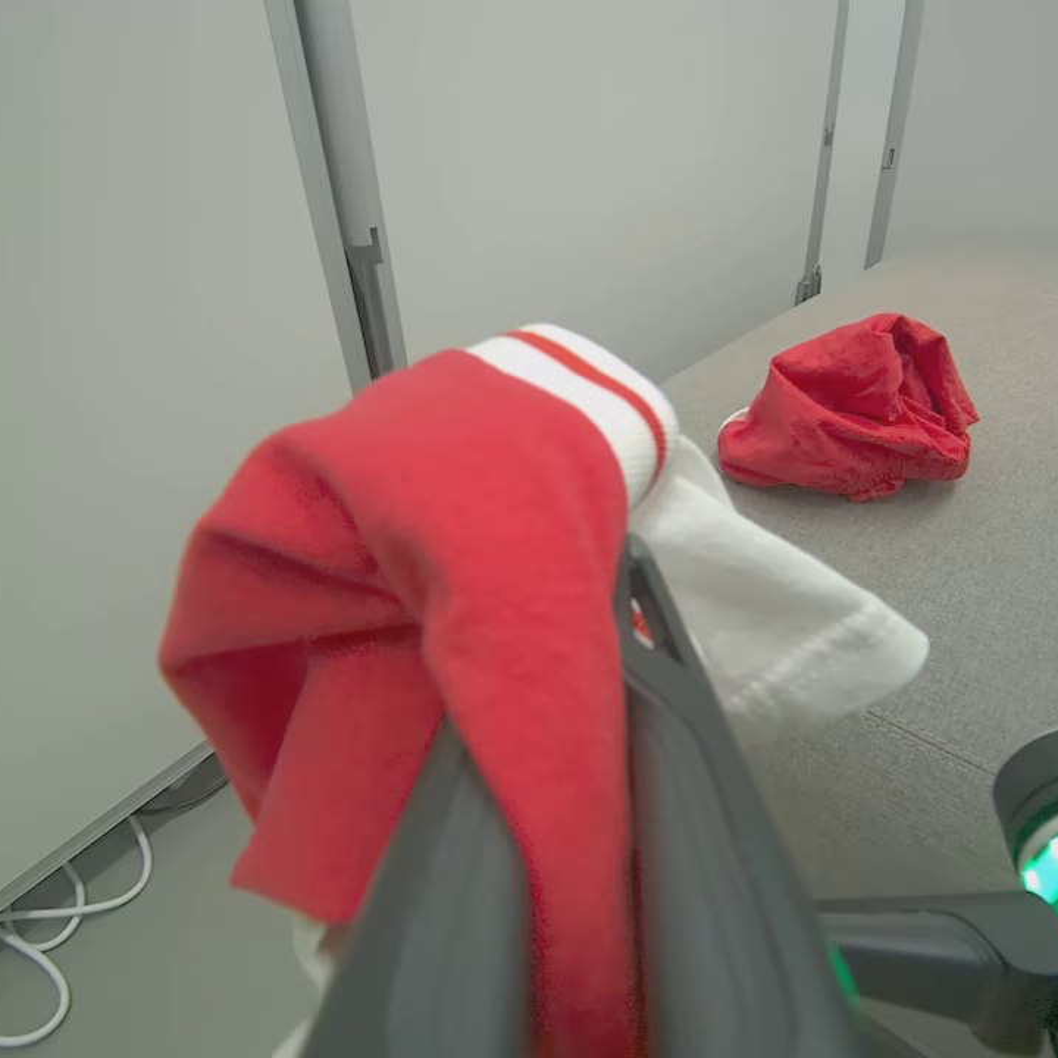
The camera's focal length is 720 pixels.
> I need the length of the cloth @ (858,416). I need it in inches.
6.5
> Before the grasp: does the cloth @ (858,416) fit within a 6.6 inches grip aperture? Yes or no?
Yes.
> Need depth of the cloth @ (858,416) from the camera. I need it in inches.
18.2
